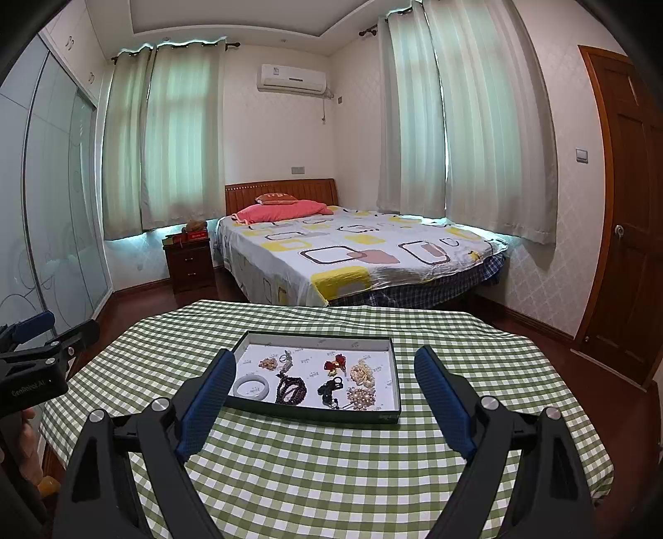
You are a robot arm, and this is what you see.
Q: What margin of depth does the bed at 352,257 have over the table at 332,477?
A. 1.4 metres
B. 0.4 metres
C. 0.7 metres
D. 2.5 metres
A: C
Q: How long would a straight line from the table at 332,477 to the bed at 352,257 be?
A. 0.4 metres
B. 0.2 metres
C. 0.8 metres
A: C
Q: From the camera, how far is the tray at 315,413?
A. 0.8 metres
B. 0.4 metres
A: B
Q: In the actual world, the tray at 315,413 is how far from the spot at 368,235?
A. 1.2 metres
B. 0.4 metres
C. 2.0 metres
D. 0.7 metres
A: A
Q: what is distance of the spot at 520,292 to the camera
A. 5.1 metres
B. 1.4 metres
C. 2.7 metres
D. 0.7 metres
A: B
